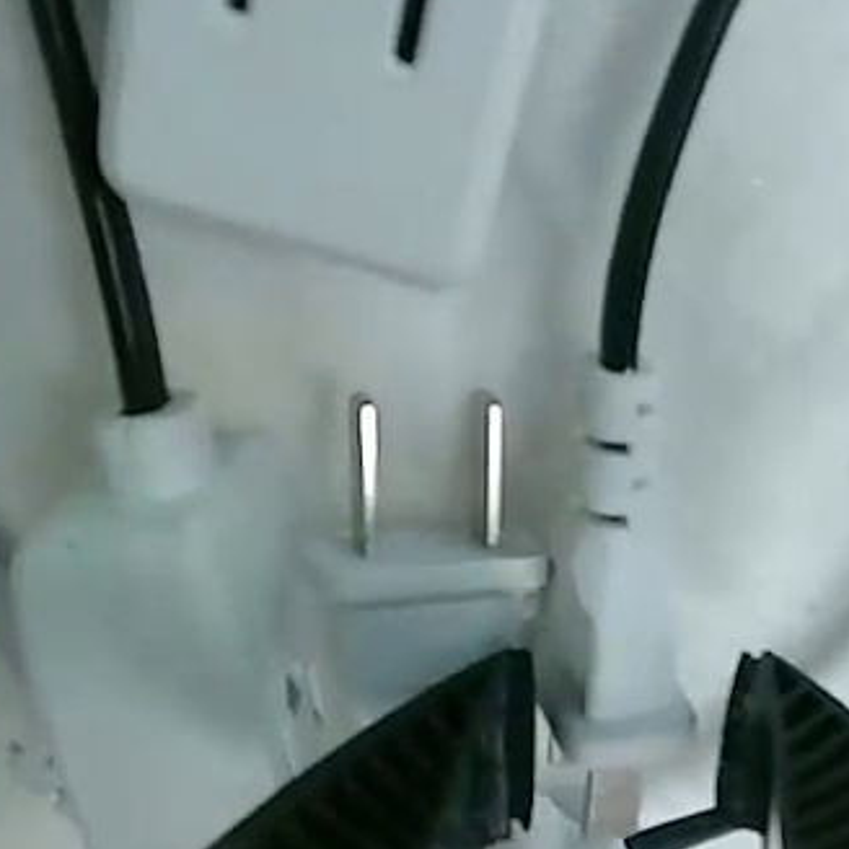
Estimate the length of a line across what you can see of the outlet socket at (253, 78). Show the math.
Physical span ≈ 3.0 cm
Edges: (104, 61), (515, 109)
Span in the image = √((515 − 104)² + (109 − 61)²) = 414 px
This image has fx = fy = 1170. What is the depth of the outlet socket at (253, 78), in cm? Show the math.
Depth = focal length × physical span / span in the image = 1170 × 3.0 / 414 = 8.5 cm
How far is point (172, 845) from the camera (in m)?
0.117
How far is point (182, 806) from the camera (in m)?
0.115
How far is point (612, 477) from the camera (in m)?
0.118
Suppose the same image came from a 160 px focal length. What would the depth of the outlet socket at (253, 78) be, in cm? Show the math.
Depth = focal length × physical span / span in the image = 160 × 3.0 / 414 = 1.2 cm
